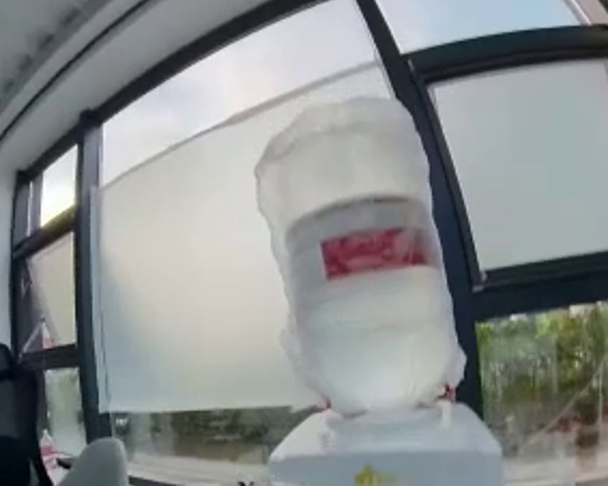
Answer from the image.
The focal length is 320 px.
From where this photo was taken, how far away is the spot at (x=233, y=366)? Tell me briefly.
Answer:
Estimated at 1158 millimeters.
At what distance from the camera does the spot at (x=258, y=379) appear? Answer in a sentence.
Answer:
That's 1114 millimeters.
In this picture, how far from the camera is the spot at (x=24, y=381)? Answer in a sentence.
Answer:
The spot at (x=24, y=381) sits about 951 millimeters away.
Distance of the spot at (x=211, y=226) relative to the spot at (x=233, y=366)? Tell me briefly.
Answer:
585 millimeters
